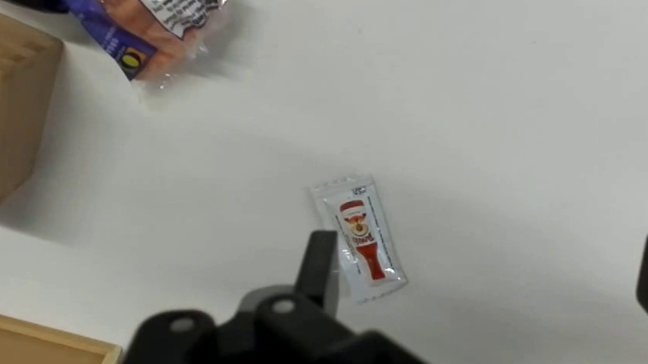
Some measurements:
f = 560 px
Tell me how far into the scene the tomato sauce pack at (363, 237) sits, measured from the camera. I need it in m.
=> Roughly 0.361 metres.
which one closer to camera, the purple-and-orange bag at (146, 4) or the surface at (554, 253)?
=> The purple-and-orange bag at (146, 4).
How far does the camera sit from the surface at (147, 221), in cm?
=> Roughly 36.5 centimetres.
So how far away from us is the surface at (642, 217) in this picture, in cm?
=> Roughly 35.0 centimetres.
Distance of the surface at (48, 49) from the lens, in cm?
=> Roughly 30.5 centimetres.
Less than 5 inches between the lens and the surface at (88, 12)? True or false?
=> False.
